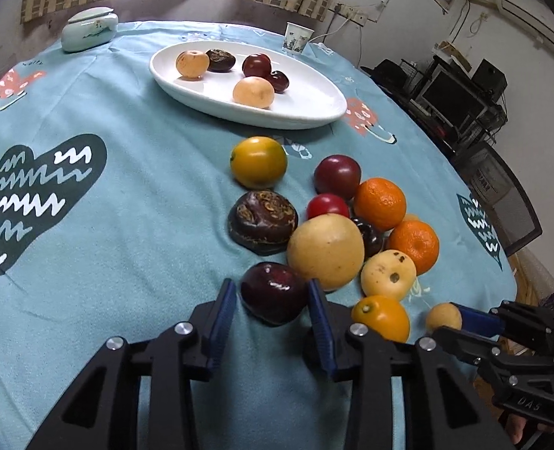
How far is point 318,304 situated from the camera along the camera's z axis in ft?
0.31

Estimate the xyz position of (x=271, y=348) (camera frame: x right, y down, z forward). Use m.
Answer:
(-0.003, 0.064, 0.111)

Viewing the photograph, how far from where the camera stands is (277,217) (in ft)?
0.45

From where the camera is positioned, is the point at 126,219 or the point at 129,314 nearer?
the point at 129,314

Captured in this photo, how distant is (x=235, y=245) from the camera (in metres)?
0.14

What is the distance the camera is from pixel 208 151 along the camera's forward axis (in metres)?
0.18

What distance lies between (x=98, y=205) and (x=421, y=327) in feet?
0.82

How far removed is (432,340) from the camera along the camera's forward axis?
0.06 m

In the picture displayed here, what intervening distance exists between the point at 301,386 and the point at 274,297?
0.05 meters

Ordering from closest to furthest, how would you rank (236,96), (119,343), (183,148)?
1. (119,343)
2. (183,148)
3. (236,96)

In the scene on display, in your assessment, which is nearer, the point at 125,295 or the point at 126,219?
the point at 125,295

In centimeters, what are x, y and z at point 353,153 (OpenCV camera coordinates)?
(9.1, -8.4, 25.9)

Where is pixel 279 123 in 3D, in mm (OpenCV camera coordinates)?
(2, -90, 196)

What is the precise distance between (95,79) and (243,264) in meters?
0.31

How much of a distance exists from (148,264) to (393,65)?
147.2 cm

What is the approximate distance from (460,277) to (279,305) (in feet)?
0.74

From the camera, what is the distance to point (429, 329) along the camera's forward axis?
12.8 cm

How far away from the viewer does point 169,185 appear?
0.15m

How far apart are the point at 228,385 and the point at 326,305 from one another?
0.202 ft

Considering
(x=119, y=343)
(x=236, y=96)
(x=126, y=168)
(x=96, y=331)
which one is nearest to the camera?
(x=119, y=343)

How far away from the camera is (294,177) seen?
0.19 metres

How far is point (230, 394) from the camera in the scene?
0.293ft

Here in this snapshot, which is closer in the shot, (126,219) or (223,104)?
(126,219)
